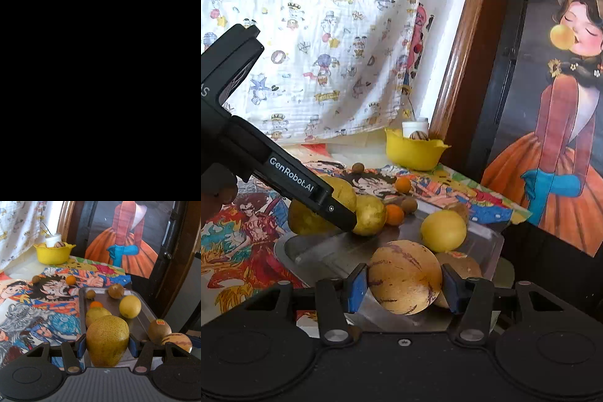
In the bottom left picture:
[request] What's the grasp width for the yellow lemon at (130, 306)?
[reply] 2.1 inches wide.
[request] How much distance lies between the sticker at (160, 322) and the yellow lemon at (130, 306), point to point?
[reply] Best guess: 3.1 inches.
[request] What's the camera depth reading for the yellow bowl at (53, 254)?
[reply] Looks like 17.0 inches.
